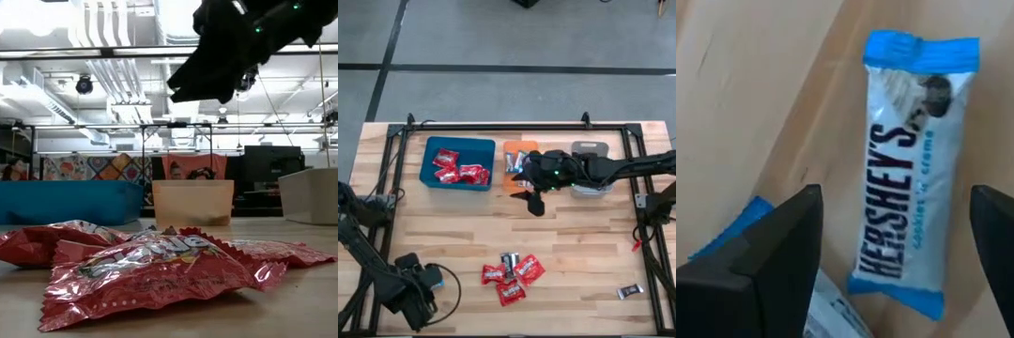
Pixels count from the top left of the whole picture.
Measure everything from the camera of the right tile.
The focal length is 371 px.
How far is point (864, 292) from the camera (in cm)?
13.1
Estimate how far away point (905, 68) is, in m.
0.104
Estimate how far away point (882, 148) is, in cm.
10.7
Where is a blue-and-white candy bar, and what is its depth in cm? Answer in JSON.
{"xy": [909, 172], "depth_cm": 10.8}
